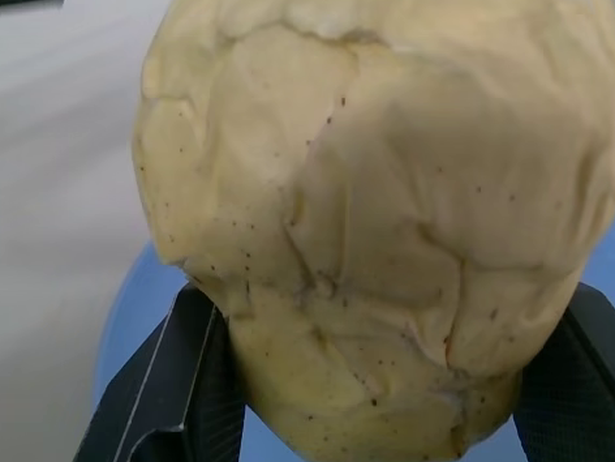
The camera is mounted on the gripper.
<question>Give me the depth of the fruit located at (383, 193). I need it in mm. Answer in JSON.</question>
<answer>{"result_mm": 54}</answer>
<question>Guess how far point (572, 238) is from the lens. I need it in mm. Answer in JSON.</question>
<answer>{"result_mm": 59}</answer>
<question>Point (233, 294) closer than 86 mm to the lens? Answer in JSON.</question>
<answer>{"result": true}</answer>
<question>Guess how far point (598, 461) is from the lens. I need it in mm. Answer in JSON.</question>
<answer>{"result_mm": 62}</answer>
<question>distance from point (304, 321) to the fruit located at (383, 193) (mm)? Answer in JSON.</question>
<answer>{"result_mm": 19}</answer>
